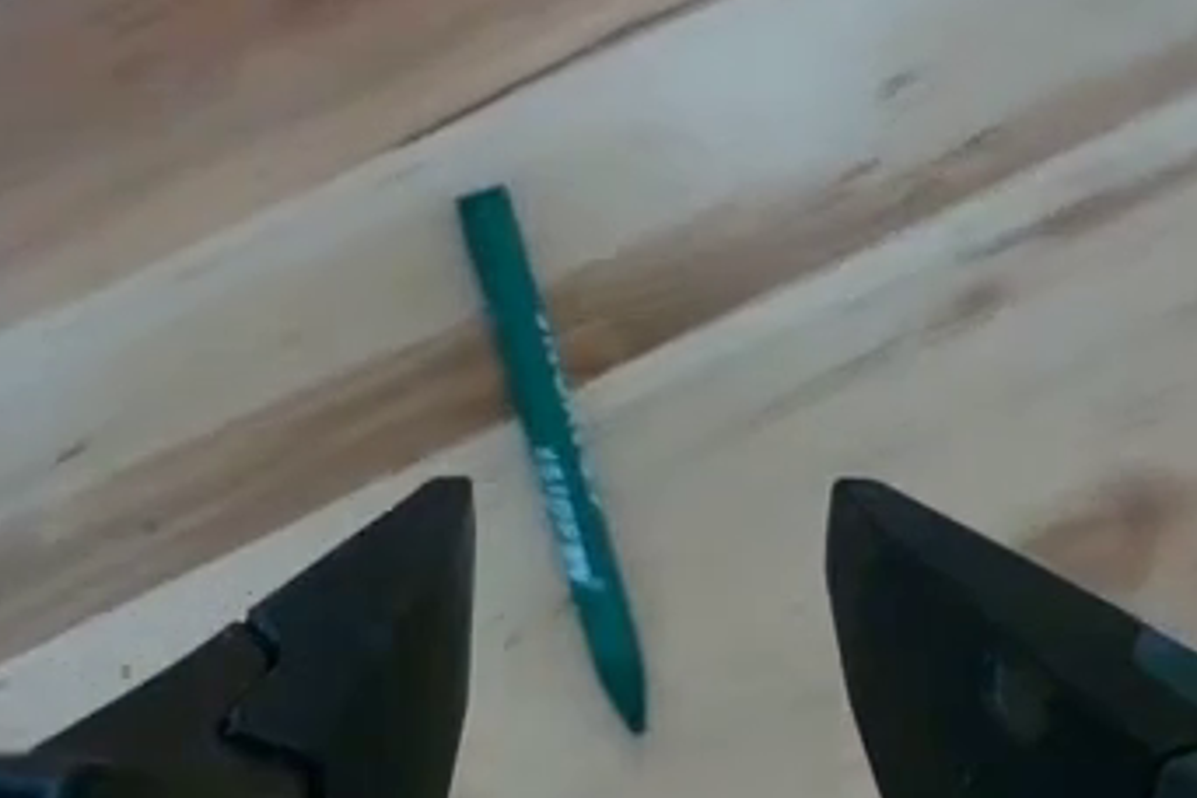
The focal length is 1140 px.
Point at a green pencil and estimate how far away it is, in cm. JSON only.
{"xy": [484, 208], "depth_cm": 17.0}
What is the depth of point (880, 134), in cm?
17.8
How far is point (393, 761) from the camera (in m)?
0.074
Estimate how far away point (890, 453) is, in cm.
18.4
